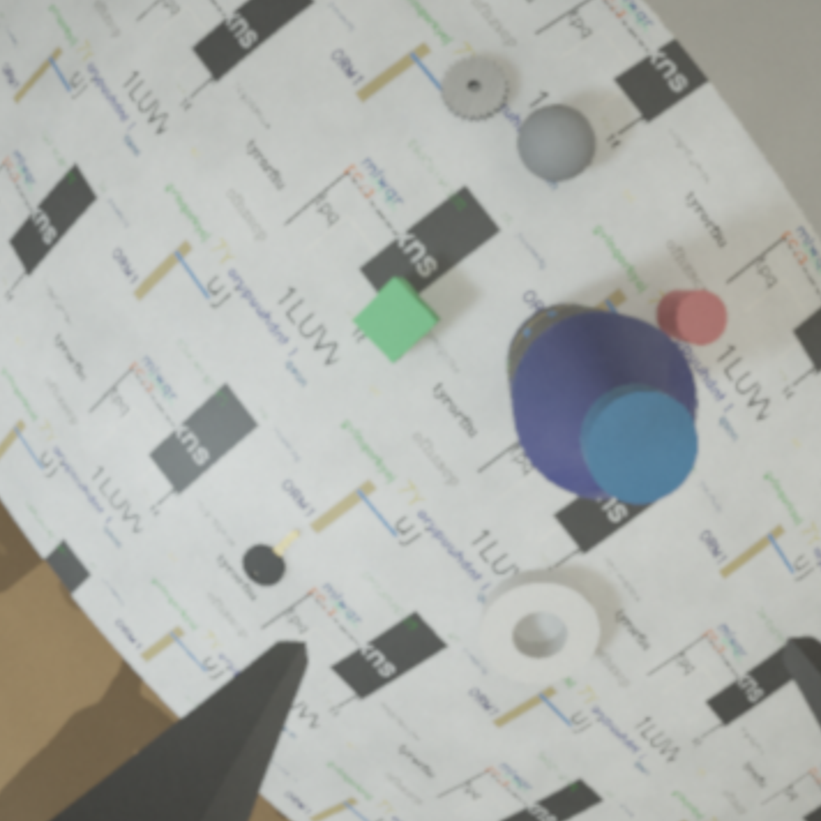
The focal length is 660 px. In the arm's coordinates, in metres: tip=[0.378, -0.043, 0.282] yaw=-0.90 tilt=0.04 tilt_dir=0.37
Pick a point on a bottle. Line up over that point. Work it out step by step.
Bottle: pixel (623, 425)
Going straight down, the gripper lands at: (514, 410)
Offset right in the picture ≈ 0.022 m
Offset up in the picture ≈ 0.031 m (as if seen from straight overhead; perspective puts the point's pixel below the landing spot)
Picture right, in the arm's axes = (cos(yaw), sin(yaw)) = (cos(-0.90), sin(-0.90)) = (0.622, -0.783)
Picture up, in the arm's axes = (-sin(yaw), cos(yaw)) = (0.783, 0.622)
Move = offset right · picture right + offset up · picture up = 0.022 · (0.622, -0.783) + 0.031 · (0.783, 0.622) = (0.038, 0.002) m
New position = tip + move = (0.378, -0.043) + (0.038, 0.002) = (0.416, -0.041) m
Distance to move = √(0.038² + 0.002²) = 0.038 m
Already lined up (within 0.02 m)? 0.038 ≥ 0.02, so no
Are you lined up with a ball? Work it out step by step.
Ball: pixel (556, 141)
Going straight down, the gripper lands at: (514, 410)
Offset right in the picture ≈ 0.018 m
Offset up in the picture ≈ 0.135 m
Picture right, in the arm's axes = (cos(yaw), sin(yaw)) = (cos(-0.90), sin(-0.90)) = (0.622, -0.783)
Picture up, in the arm's axes = (-sin(yaw), cos(yaw)) = (0.783, 0.622)
Move = offset right · picture right + offset up · picture up = 0.018 · (0.622, -0.783) + 0.135 · (0.783, 0.622) = (0.117, 0.070) m
New position = tip + move = (0.378, -0.043) + (0.117, 0.070) = (0.495, 0.027) m
Distance to move = √(0.117² + 0.070²) = 0.136 m
Lined up (within 0.02 m)? 0.136 ≥ 0.02, so no
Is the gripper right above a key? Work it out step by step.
Key: pixel (266, 561)
Going straight down, the gripper lands at: (514, 410)
Offset right in the picture ≈ -0.146 m
Offset up in the picture ≈ -0.092 m
Picture right, in the arm's axes = (cos(yaw), sin(yaw)) = (cos(-0.90), sin(-0.90)) = (0.622, -0.783)
Picture up, in the arm's axes = (-sin(yaw), cos(yaw)) = (0.783, 0.622)
Move = offset right · picture right + offset up · picture up = -0.146 · (0.622, -0.783) + (-0.092) · (0.783, 0.622) = (-0.163, 0.057) m
New position = tip + move = (0.378, -0.043) + (-0.163, 0.057) = (0.215, 0.014) m
Distance to move = √((-0.163)² + 0.057²) = 0.173 m
Lined up (within 0.02 m)? 0.173 ≥ 0.02, so no
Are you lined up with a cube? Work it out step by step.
Cube: pixel (395, 319)
Going straight down, the gripper lands at: (514, 410)
Offset right in the picture ≈ -0.059 m
Offset up in the picture ≈ 0.049 m
Picture right, in the arm's axes = (cos(yaw), sin(yaw)) = (cos(-0.90), sin(-0.90)) = (0.622, -0.783)
Picture up, in the arm's axes = (-sin(yaw), cos(yaw)) = (0.783, 0.622)
Move = offset right · picture right + offset up · picture up = -0.059 · (0.622, -0.783) + 0.049 · (0.783, 0.622) = (0.002, 0.077) m
New position = tip + move = (0.378, -0.043) + (0.002, 0.077) = (0.380, 0.034) m
Distance to move = √(0.002² + 0.077²) = 0.077 m
Lined up (within 0.02 m)? 0.077 ≥ 0.02, so no
